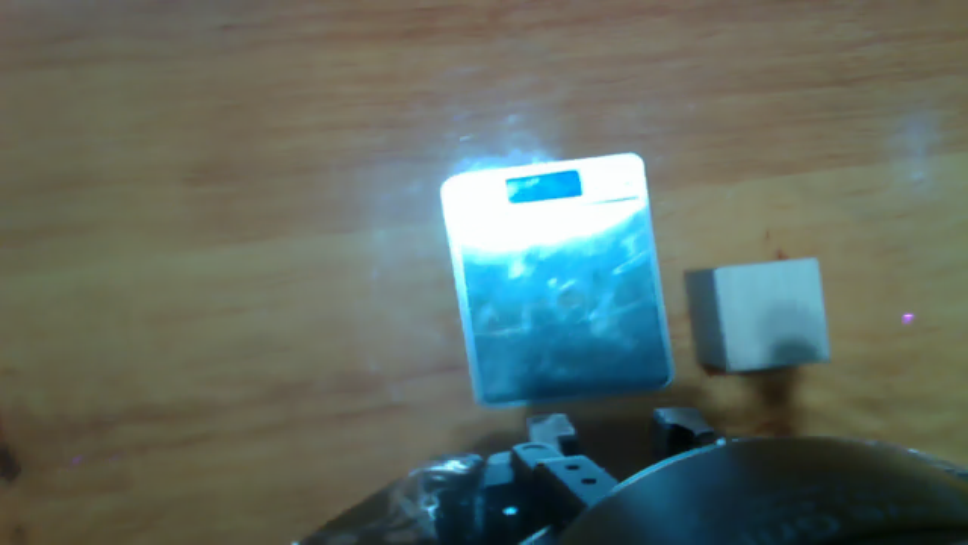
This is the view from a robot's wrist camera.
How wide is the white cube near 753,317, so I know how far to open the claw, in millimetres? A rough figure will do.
61
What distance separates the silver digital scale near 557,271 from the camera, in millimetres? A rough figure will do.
360
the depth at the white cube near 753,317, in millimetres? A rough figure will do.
323
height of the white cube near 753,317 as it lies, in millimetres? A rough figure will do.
50
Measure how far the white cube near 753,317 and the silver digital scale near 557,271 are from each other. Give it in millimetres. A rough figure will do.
99
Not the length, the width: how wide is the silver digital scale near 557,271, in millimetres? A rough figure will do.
105
